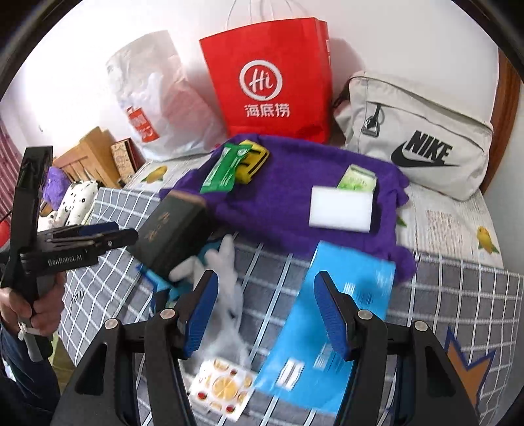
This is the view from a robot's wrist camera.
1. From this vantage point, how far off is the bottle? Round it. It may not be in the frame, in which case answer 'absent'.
absent
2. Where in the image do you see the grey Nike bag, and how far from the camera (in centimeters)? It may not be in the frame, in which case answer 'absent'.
(416, 138), 25 centimetres
